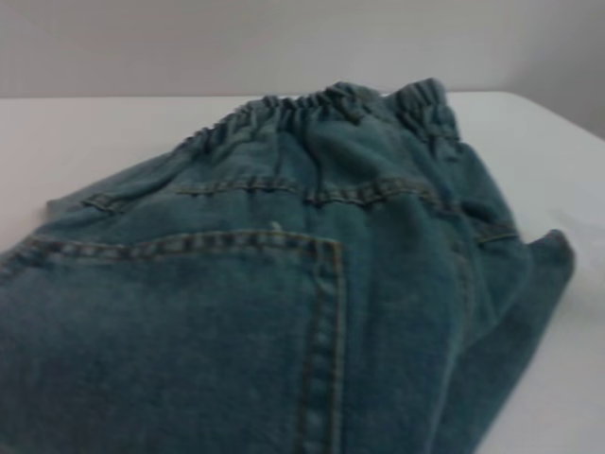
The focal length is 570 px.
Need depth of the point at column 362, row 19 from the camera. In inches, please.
Approximately 20.0 in
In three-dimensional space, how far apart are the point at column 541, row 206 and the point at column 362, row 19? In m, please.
Approximately 0.222 m
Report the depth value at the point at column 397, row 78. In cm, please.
Approximately 58.6 cm
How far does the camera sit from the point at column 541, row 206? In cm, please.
Approximately 43.4 cm
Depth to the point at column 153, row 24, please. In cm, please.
Approximately 41.0 cm
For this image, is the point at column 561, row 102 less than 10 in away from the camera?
No
